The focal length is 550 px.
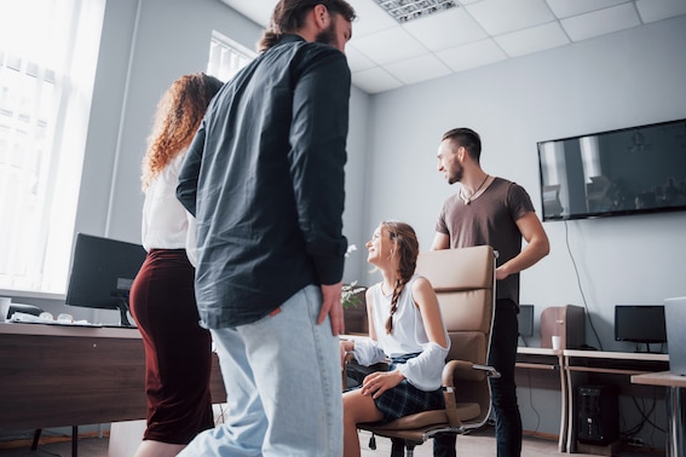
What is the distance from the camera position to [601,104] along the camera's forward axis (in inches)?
175

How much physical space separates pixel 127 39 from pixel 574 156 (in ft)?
11.3

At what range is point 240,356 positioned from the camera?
1.14 m

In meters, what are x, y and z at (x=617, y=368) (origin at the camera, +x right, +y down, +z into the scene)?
(1.79, 0.91, 3.58)

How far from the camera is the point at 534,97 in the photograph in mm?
4815

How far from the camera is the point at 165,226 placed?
55.6 inches

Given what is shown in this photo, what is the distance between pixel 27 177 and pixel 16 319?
1.72 meters

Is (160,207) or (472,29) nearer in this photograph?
(160,207)

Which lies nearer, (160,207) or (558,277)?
(160,207)

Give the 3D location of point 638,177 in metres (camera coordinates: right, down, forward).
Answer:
(2.23, -0.39, 4.13)

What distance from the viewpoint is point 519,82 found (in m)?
4.92

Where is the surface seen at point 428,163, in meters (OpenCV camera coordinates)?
(0.83, -0.62, 5.30)

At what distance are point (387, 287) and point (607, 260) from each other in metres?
2.94

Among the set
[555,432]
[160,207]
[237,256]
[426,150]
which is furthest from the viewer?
[426,150]

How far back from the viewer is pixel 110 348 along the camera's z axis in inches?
74.2

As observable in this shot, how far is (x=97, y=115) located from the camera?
3.49m

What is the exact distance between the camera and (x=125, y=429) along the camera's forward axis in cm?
223

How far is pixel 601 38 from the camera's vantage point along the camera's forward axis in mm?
4552

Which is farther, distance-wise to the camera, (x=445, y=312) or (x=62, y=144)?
(x=62, y=144)

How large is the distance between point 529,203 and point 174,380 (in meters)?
1.53

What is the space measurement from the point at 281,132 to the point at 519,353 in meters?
3.47

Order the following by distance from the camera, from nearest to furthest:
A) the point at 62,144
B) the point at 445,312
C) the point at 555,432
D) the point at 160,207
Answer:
the point at 160,207 < the point at 445,312 < the point at 62,144 < the point at 555,432

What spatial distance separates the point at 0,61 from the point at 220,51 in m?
1.69
